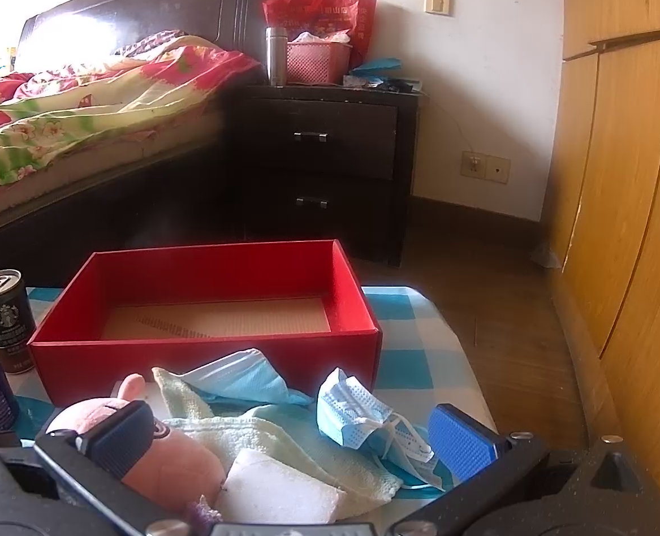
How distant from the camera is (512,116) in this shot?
4.081ft

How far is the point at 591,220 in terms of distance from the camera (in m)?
0.808

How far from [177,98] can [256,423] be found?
3.115ft

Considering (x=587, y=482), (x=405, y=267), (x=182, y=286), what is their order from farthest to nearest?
(x=405, y=267), (x=182, y=286), (x=587, y=482)

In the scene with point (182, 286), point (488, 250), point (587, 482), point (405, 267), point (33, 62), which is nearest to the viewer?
point (587, 482)

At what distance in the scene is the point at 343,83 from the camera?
122.9 centimetres

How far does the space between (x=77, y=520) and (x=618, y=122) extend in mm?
928

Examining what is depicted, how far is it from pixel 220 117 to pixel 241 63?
0.189m

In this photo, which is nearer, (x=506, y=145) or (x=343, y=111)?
(x=343, y=111)

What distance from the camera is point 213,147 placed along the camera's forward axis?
3.669 feet

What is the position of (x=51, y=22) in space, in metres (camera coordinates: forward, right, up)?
(1.502, -1.335, 1.288)

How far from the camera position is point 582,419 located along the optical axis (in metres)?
0.658

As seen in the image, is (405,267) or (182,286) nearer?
(182,286)

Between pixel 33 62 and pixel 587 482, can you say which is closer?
pixel 587 482

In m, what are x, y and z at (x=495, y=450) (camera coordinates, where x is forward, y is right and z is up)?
(0.090, 0.041, -0.043)

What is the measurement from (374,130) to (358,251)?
0.347 m

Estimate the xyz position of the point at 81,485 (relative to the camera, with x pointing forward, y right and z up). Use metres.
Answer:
(0.058, -0.044, -0.038)

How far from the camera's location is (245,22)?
48.94 inches

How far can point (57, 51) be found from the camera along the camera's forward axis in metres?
1.520

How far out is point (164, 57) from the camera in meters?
1.172

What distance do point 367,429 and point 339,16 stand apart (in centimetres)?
136.4

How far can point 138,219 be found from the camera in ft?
2.927

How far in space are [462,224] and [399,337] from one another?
3.626 feet
